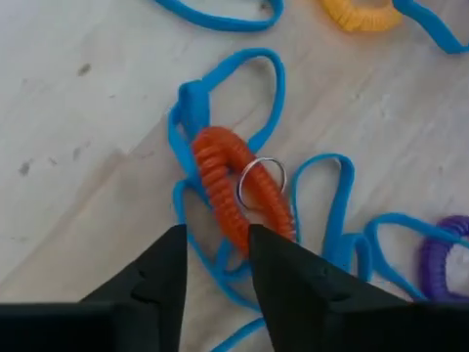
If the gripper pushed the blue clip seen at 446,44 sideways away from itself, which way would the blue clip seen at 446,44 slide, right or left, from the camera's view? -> Right
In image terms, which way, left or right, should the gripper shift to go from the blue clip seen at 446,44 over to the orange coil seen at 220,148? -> Left
